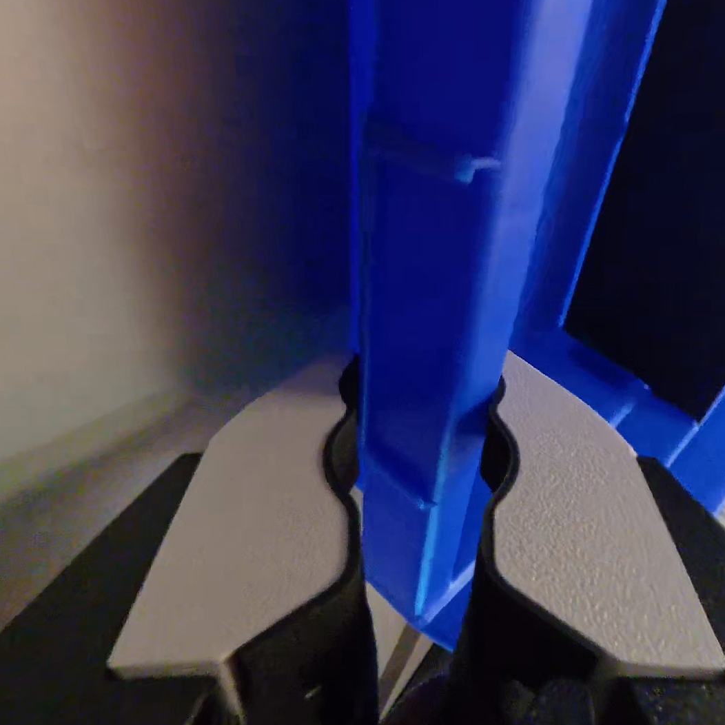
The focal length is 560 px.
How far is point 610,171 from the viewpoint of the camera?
18.3 centimetres

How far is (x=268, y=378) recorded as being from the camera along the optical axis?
0.454 feet

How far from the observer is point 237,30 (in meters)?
0.093

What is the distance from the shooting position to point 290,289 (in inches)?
5.09

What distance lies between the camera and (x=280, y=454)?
0.094 metres

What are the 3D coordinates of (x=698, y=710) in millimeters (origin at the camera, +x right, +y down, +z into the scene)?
(36, 37, 53)

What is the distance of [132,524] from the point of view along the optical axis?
3.27 inches

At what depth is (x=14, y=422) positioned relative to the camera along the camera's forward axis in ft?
0.320

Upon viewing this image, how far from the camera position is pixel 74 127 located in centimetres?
8.3

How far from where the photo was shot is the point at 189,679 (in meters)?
0.062
